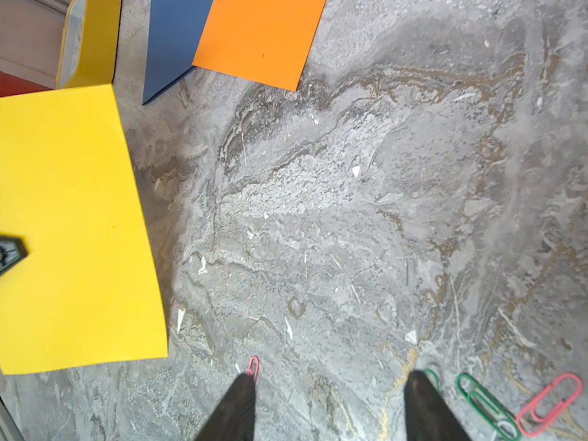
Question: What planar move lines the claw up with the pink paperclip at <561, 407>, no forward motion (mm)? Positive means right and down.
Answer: 84, 33

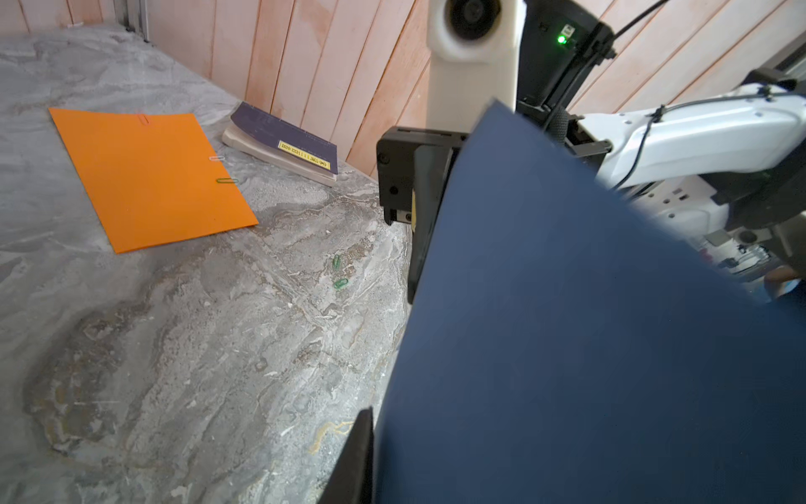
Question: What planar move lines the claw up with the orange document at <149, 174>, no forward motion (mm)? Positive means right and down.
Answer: -305, -17

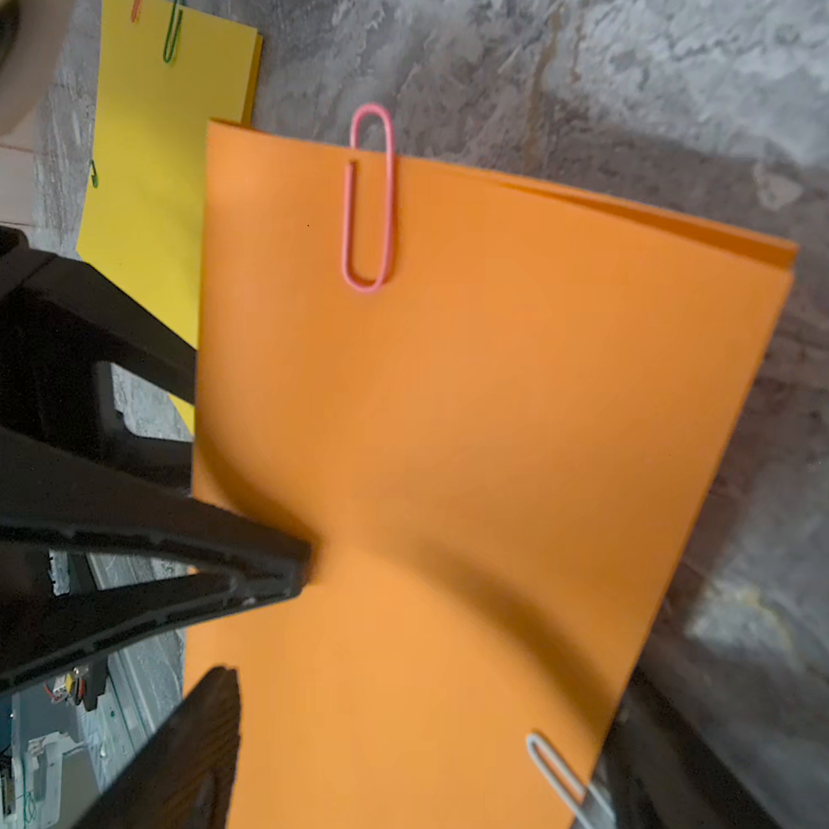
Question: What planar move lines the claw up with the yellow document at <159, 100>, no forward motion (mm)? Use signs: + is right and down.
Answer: -121, -79

